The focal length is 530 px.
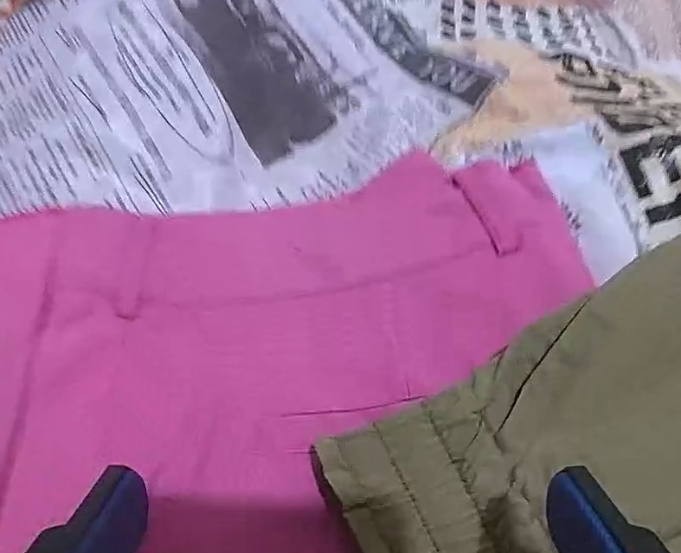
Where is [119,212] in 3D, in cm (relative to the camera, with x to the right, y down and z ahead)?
(-9.5, -2.9, 21.6)

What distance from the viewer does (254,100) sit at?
0.899 ft

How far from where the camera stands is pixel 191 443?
0.17m

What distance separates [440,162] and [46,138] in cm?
19.4

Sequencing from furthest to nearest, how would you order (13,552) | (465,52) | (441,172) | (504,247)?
(465,52) > (441,172) > (504,247) > (13,552)

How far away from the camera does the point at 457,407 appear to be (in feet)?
0.50

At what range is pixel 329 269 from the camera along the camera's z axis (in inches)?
8.54

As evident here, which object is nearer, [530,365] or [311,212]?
[530,365]

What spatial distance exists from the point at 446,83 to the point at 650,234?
0.480 feet

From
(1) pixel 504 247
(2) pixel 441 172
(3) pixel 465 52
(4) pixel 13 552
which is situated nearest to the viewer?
(4) pixel 13 552

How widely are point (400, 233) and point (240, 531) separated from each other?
132 millimetres

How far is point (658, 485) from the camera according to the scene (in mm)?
124

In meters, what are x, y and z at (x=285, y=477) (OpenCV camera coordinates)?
(-0.018, 0.065, 0.164)

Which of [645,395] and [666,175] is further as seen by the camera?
[666,175]

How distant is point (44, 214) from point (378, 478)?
18.2cm

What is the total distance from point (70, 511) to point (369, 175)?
19.9 centimetres

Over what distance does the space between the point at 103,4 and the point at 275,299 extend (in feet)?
0.71

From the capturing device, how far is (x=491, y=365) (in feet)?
0.52

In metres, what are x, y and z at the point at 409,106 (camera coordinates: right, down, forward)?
(0.038, -0.095, 0.285)

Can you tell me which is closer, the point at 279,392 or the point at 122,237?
the point at 279,392

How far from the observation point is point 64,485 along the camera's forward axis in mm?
149

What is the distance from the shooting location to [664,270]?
0.15 meters

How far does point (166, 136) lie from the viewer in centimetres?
24.7
